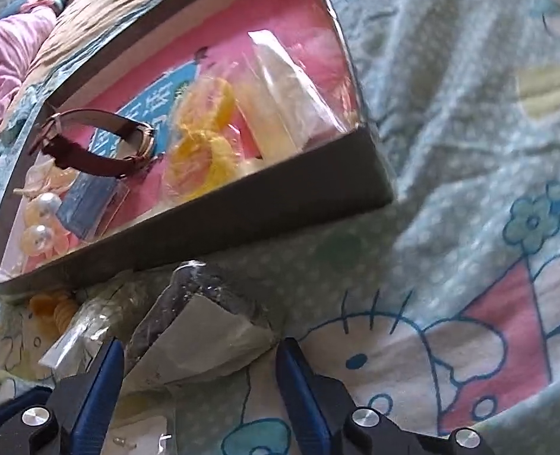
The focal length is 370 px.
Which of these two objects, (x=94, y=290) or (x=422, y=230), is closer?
(x=422, y=230)

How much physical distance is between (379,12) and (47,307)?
0.25 meters

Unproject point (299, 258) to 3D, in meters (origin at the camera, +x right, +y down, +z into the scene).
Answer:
(0.007, 0.011, 0.132)

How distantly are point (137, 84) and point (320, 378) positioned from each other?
0.914 feet

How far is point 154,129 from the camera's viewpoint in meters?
0.21

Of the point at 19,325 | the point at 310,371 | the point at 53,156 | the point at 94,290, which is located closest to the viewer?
the point at 310,371

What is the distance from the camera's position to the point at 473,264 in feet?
0.34

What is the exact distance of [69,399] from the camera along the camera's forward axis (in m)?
0.08

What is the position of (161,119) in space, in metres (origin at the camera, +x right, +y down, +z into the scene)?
(-0.075, -0.072, 0.223)

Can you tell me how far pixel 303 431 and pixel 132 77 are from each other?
0.31 metres

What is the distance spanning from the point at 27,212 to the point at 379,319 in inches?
9.31

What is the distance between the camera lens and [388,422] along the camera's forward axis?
75 millimetres

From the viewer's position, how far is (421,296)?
10.7cm

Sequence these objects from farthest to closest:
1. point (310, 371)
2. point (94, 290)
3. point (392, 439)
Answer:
point (94, 290) → point (310, 371) → point (392, 439)

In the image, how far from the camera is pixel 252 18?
0.23 meters

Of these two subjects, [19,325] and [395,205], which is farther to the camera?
[19,325]

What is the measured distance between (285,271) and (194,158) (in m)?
0.07

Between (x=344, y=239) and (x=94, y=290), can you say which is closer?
(x=344, y=239)

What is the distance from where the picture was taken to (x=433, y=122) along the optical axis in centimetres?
13.0

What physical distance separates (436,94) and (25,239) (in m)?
0.26

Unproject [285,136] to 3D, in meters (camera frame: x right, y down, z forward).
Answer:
(0.003, -0.036, 0.144)

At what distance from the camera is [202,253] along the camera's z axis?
0.15 meters

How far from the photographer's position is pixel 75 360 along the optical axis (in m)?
0.12
